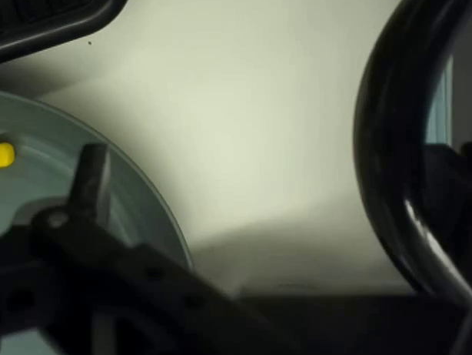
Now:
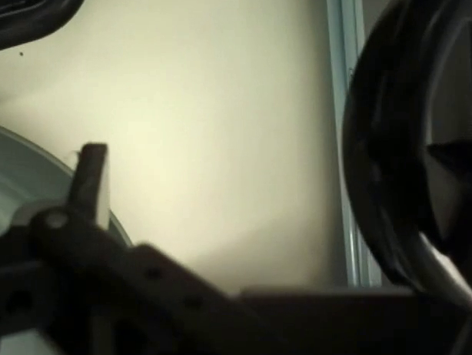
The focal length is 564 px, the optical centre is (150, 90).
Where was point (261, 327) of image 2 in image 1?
on the gripper
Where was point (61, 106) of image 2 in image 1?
[125, 87]
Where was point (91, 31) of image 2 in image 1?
[151, 21]
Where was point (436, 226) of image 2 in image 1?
on the gripper
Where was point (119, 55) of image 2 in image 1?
[177, 42]
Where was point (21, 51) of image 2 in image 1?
[89, 41]
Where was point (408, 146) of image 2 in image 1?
moved
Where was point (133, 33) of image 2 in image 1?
[190, 21]
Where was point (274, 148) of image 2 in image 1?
[342, 129]
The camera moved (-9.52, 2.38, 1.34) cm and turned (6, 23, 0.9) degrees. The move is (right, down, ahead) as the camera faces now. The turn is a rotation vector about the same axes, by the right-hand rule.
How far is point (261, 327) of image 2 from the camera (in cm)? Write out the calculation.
In image 1: it moves with the camera, so can't triangulate
Estimated depth ~ 7.8 cm
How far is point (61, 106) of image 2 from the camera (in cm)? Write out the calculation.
In image 1: (125, 87)
Lens distortion: small
Without the rotation = (125, 87) rotated by (-6, -23, -0.9) degrees = (-120, 152)
Shift in x = -120 - 61 = -181 px
Pixels from centre = -120 - 150 = -270 px
Depth = (focal length * move right - pixels from centre * move ahead) / shift = (564 * (-9.52) - (-270) * 1.34) / (-181) = (-5369.28 - (-361.8)) / (-181) = -5007.48 / (-181) = 27.7 cm
